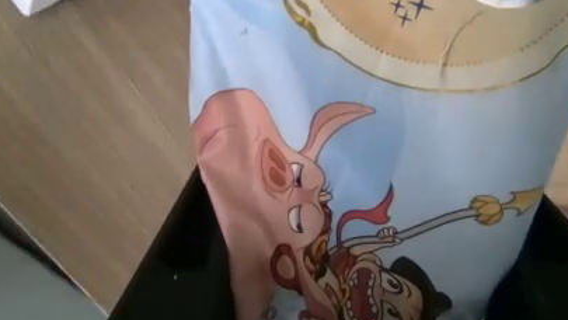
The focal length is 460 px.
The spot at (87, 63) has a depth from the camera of 0.383 m.
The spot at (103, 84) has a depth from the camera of 0.389 m.
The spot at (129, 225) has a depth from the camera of 0.401 m.
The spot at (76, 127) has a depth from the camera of 0.380 m.
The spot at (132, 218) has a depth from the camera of 0.402 m.
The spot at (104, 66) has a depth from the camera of 0.389 m.
